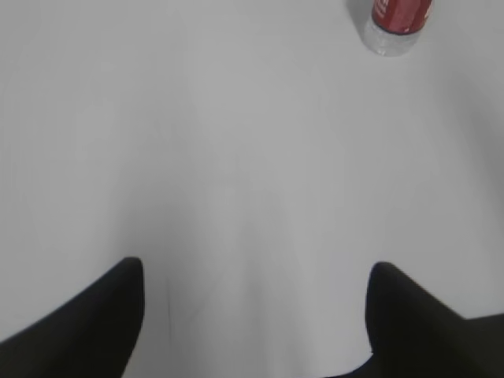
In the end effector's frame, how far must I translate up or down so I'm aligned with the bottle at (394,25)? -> up: 3.0 inches
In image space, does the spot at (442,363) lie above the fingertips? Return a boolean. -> false
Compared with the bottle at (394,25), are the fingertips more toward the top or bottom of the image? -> bottom
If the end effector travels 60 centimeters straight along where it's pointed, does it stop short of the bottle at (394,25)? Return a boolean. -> false
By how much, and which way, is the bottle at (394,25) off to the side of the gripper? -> right: 5.7 inches
